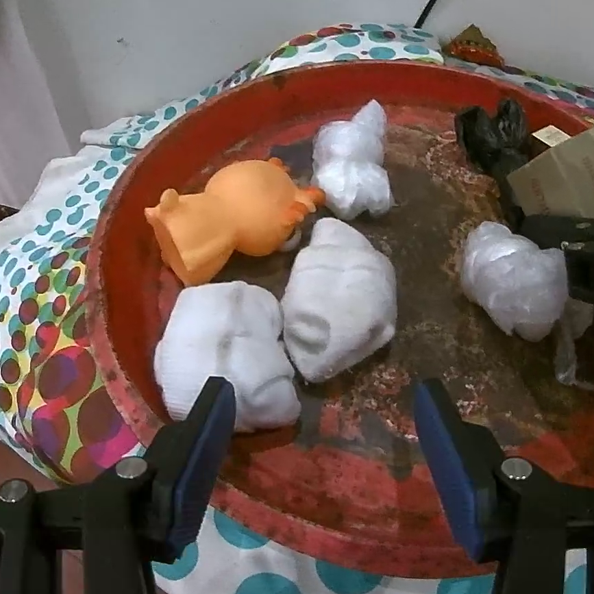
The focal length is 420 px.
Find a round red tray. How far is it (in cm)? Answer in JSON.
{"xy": [339, 488], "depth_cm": 14.2}
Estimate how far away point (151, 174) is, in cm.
22.5
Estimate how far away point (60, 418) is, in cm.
15.7
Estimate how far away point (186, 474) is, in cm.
7.6
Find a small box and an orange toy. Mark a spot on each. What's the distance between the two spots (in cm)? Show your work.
Small box: pixel (579, 178), depth ≈ 15.9 cm
Orange toy: pixel (248, 209), depth ≈ 18.7 cm
Offset across the image ≈ 14.8 cm
Depth offset = 18.7 − 15.9 = 2.8 cm
Total distance = √(offset across the image² + depth offset²) = √(14.8² + 2.8²) = 15.1 cm
